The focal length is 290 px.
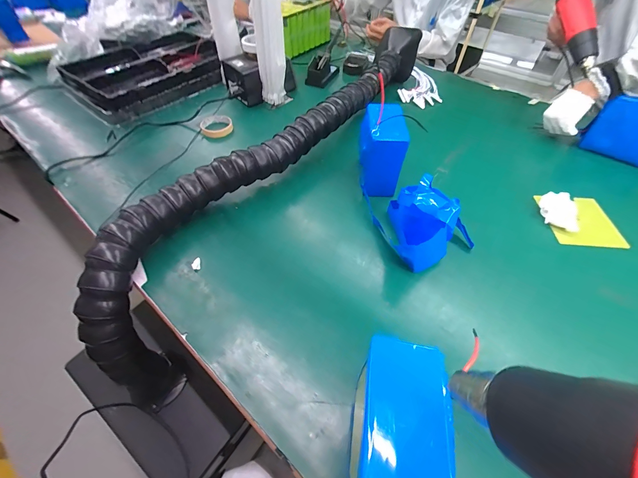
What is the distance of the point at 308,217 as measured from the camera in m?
0.623

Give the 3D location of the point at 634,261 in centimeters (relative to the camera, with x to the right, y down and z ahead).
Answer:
(61.0, 4.3, 55.1)

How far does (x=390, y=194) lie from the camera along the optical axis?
632mm

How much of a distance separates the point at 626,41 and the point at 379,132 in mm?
899

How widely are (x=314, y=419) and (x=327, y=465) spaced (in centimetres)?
5.0

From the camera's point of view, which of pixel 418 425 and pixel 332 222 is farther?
pixel 332 222

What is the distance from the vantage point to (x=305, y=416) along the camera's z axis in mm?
376

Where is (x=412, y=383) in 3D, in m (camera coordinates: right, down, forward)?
(0.089, 0.137, 0.270)

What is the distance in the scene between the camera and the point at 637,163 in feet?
2.295

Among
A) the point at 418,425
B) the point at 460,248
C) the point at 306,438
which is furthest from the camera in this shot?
the point at 460,248

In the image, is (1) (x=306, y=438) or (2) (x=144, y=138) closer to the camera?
(1) (x=306, y=438)

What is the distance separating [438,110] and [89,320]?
1002mm

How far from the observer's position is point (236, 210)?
618 mm

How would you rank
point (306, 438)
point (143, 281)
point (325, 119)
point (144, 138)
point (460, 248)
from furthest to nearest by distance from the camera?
point (144, 138) → point (325, 119) → point (460, 248) → point (143, 281) → point (306, 438)

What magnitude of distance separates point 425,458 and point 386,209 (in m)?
0.458

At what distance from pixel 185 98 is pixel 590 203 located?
43.84 inches

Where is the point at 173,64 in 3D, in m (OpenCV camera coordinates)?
(-0.465, -0.560, 0.912)

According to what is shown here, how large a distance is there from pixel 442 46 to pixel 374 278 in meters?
1.219

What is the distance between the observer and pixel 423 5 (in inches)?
48.18

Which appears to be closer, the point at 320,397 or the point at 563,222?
the point at 320,397

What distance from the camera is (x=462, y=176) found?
2.370 feet

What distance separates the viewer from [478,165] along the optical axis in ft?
2.490

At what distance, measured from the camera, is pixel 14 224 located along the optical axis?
1576 millimetres
